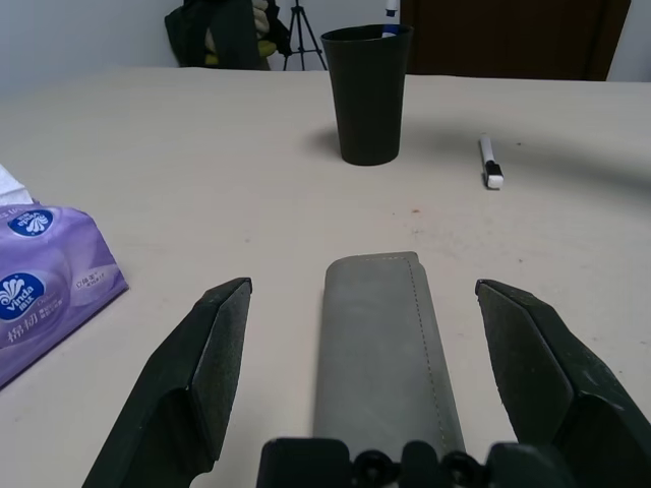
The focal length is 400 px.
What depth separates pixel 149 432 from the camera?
6.7 cm

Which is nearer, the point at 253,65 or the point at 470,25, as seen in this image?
the point at 253,65

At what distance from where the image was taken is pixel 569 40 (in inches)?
66.40

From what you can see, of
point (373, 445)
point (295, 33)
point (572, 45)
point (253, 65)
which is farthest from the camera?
point (295, 33)

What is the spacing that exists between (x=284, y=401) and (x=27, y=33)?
1.424 metres

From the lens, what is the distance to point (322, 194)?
35.8 cm

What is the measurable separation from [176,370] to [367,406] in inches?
4.02

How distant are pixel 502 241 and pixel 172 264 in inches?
9.40

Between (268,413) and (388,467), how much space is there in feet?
0.466

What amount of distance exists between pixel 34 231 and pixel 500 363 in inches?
9.52

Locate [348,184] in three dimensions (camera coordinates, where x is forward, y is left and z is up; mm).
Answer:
(368, -20, 59)

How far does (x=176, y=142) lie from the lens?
497 millimetres

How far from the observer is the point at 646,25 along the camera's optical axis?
62.49 inches

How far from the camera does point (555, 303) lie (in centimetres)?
23.0

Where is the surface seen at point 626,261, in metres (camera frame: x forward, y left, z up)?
(0.252, -0.191, -0.008)

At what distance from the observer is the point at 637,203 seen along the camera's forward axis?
303 millimetres

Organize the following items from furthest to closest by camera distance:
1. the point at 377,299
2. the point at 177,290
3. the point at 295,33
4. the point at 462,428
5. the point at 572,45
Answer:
the point at 295,33
the point at 572,45
the point at 177,290
the point at 377,299
the point at 462,428

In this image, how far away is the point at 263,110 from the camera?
1.885ft

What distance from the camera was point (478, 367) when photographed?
20.0 cm

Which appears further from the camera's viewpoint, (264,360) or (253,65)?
(253,65)

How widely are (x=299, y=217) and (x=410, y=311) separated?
157 mm

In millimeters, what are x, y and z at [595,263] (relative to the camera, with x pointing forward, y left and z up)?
(253, -172, -10)

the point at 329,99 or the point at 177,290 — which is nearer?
the point at 177,290
